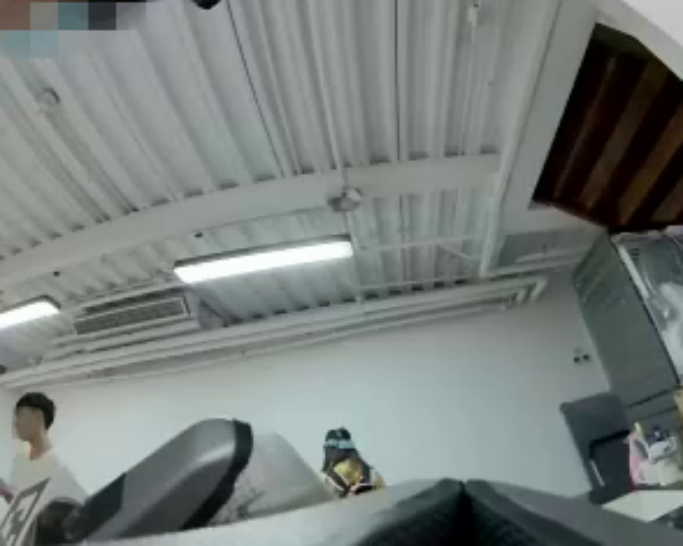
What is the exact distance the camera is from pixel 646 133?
4.898 feet

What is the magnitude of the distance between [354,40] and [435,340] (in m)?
2.57

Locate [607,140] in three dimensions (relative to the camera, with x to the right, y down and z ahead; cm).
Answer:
(160.6, -91.3, 173.4)

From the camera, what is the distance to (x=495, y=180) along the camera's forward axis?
213.0cm

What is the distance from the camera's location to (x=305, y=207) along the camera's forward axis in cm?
237.5

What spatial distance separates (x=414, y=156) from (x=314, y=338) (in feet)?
6.38

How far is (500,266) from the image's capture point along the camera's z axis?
2862 mm

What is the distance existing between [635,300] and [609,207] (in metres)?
1.20

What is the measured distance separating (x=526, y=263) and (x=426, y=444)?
1.84m

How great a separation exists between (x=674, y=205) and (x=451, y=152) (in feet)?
5.25

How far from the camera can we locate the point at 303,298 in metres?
3.58

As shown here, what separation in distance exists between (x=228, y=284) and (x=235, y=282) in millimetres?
69

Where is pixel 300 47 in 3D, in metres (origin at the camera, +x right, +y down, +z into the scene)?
(-0.253, -1.092, 1.652)

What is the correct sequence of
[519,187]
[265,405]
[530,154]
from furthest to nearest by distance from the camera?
[265,405] > [519,187] > [530,154]

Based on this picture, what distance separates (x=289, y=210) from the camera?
7.783 ft

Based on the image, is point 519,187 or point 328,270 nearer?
point 519,187

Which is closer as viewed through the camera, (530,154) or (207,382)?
(530,154)

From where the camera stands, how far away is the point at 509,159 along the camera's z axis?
191.7cm

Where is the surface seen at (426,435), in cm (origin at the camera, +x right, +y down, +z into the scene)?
(66.7, 140.3, 276.0)

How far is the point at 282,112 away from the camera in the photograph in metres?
1.95

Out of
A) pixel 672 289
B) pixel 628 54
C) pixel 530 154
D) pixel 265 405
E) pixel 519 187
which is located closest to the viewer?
pixel 672 289

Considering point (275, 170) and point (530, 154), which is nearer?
point (530, 154)

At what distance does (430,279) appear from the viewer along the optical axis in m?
3.40
